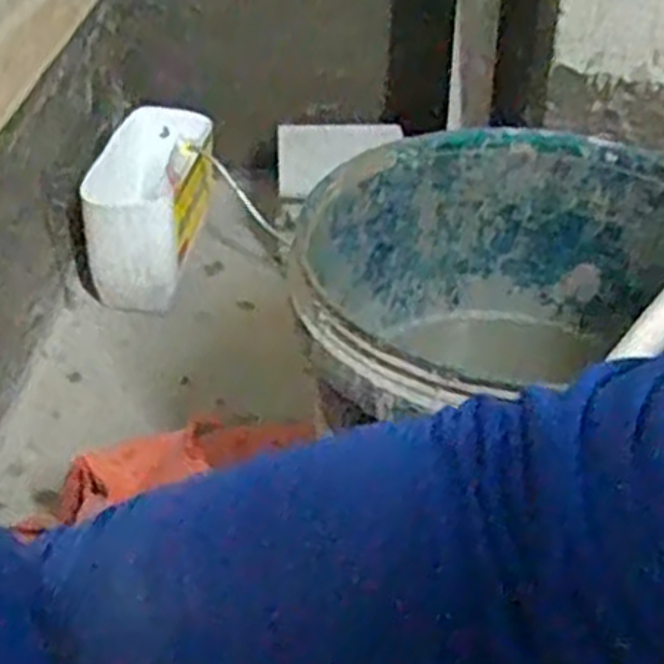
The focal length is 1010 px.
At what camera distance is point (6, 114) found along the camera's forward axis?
0.889m

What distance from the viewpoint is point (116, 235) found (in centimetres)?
106.9

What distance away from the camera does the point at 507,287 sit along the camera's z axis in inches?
33.50

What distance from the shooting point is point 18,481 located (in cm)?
92.8

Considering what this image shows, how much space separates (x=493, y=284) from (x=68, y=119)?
0.501 meters

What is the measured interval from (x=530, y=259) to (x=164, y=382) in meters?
0.417

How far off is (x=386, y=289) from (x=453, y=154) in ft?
0.397

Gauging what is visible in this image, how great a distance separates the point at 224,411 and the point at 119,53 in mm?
478

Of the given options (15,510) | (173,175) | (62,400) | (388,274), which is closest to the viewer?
(388,274)

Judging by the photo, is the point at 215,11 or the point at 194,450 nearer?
the point at 194,450

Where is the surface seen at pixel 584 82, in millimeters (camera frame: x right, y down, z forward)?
(225, -222, 901)

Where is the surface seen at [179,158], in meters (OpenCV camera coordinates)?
(-0.172, -0.196, 1.144)

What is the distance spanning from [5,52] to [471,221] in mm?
421

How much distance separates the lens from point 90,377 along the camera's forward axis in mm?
1042

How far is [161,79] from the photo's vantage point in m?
1.279

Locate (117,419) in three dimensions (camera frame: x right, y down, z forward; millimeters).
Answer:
(-215, 87, 1016)

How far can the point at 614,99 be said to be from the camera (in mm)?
906

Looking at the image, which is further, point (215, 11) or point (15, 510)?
point (215, 11)

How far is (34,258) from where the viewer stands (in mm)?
1029

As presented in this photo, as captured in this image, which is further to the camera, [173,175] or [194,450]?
[173,175]

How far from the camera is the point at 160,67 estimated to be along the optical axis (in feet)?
4.171

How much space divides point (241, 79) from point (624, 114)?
0.549 m

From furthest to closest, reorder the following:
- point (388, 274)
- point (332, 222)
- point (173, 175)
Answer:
1. point (173, 175)
2. point (388, 274)
3. point (332, 222)
